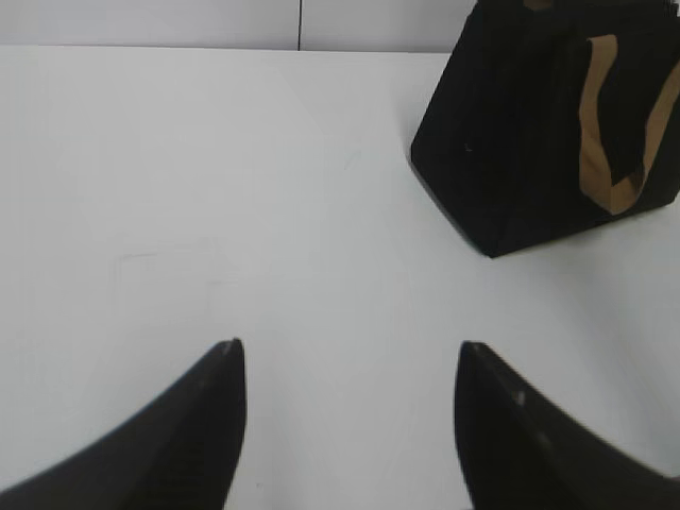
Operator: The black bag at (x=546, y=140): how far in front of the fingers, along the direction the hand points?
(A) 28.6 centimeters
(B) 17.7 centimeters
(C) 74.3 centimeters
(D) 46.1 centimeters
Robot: (A)
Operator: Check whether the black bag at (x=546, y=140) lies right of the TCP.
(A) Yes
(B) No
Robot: (A)
